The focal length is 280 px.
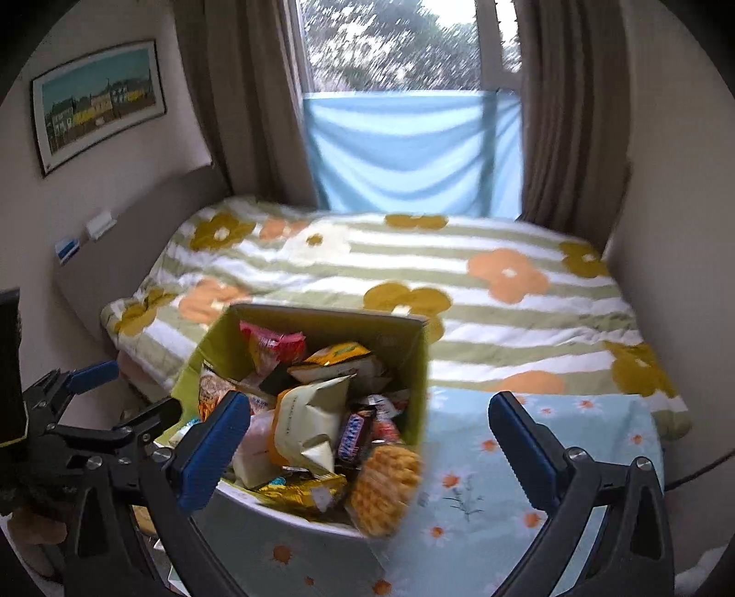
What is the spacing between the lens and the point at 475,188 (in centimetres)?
131.6

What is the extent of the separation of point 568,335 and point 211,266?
4.125 ft

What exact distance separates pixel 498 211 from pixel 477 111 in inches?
22.03

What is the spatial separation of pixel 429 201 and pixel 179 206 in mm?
1316

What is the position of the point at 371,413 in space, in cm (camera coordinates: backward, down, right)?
(-28.1, 10.3, 0.5)

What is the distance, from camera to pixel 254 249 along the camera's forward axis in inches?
43.12

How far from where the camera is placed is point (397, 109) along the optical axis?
3.708 ft

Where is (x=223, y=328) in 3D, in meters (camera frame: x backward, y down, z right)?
(-0.395, 0.023, -0.222)

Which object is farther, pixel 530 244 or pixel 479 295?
pixel 530 244

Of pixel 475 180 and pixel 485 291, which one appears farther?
pixel 475 180

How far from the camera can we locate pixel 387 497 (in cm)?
19.1

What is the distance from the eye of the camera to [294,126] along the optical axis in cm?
116.1

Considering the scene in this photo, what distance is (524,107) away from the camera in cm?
83.7

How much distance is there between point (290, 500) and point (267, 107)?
61.35 inches

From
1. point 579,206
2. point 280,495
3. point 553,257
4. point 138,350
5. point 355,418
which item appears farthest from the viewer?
point 579,206

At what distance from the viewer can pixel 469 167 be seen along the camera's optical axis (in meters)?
1.253

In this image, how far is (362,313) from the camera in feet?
1.185

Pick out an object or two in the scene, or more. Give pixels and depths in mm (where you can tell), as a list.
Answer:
- green cardboard box [414,358]
- striped flower quilt [460,276]: 889 mm
- light blue flowered cloth [574,441]: 304 mm
- blurred yellow waffle-pattern snack [384,487]: 200 mm
- pink packet [271,345]: 363 mm
